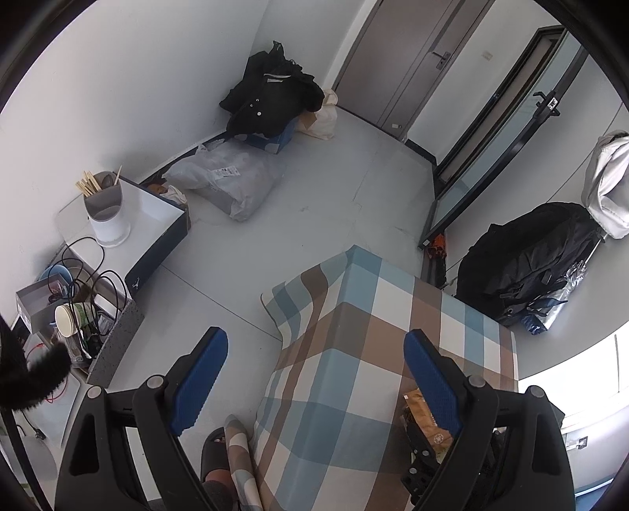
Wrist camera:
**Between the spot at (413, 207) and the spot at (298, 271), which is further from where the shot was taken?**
the spot at (413, 207)

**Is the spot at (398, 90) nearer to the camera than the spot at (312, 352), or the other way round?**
the spot at (312, 352)

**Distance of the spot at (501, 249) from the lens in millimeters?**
524 mm

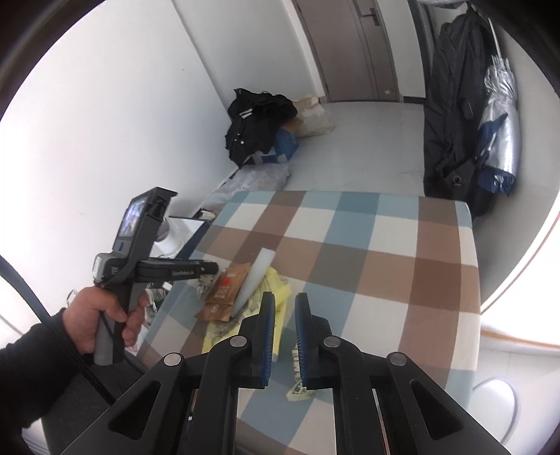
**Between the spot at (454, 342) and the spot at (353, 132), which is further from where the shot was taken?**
the spot at (353, 132)

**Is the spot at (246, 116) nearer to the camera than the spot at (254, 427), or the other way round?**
the spot at (254, 427)

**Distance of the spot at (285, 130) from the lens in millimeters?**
1200 mm

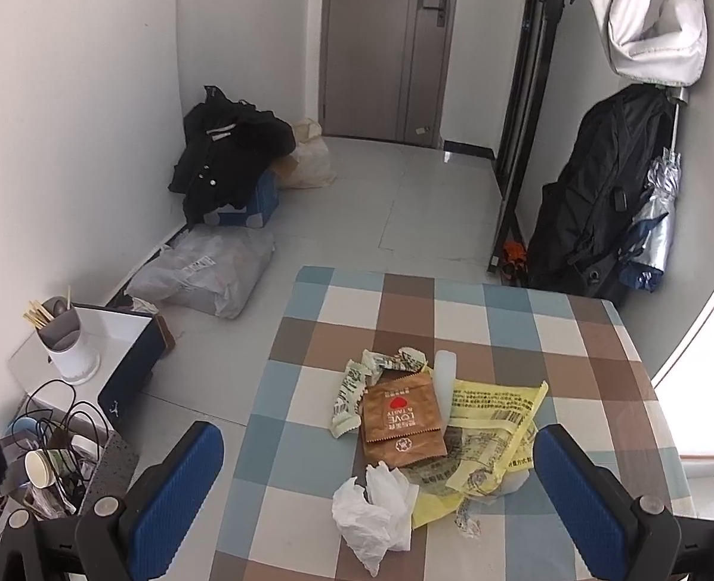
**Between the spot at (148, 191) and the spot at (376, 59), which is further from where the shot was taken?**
the spot at (376, 59)

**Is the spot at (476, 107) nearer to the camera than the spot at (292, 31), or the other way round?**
the spot at (292, 31)

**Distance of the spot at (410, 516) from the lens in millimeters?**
218 mm

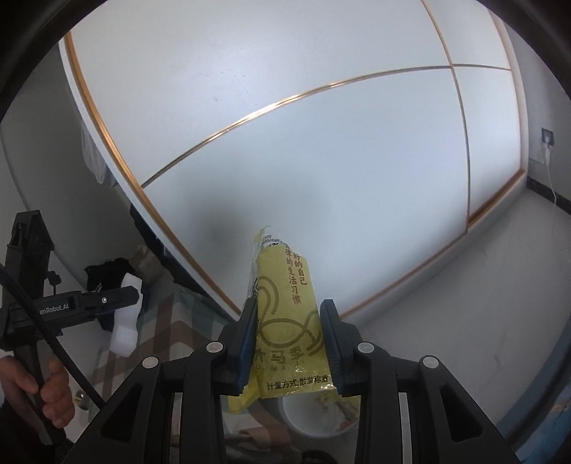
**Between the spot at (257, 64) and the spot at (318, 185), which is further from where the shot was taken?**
the spot at (318, 185)

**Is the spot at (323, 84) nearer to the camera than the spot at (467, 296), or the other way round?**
the spot at (323, 84)

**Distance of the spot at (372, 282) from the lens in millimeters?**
571 mm

